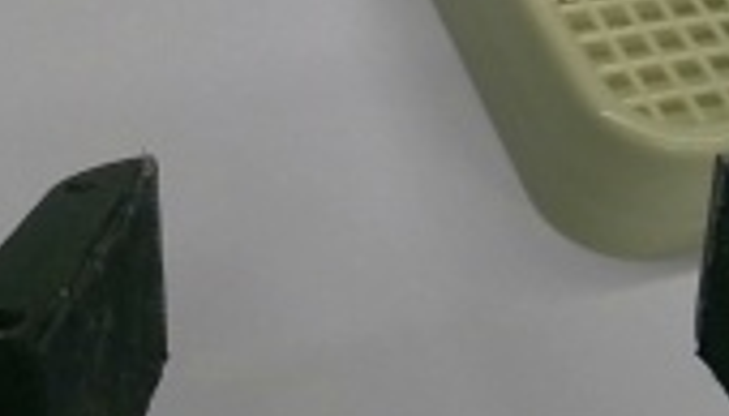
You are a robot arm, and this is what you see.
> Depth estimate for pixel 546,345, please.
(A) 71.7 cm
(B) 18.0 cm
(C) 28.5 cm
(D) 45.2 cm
(B) 18.0 cm
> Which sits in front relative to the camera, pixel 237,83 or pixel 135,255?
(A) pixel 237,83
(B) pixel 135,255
(B) pixel 135,255
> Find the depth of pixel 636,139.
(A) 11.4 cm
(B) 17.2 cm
(B) 17.2 cm
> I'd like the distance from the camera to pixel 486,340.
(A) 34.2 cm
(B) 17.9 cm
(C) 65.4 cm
(B) 17.9 cm
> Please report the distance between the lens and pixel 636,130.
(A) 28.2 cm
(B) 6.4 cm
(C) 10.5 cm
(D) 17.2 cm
(D) 17.2 cm
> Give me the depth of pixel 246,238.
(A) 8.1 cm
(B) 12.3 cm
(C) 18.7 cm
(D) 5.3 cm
(C) 18.7 cm
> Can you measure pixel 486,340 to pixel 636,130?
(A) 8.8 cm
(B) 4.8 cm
(B) 4.8 cm
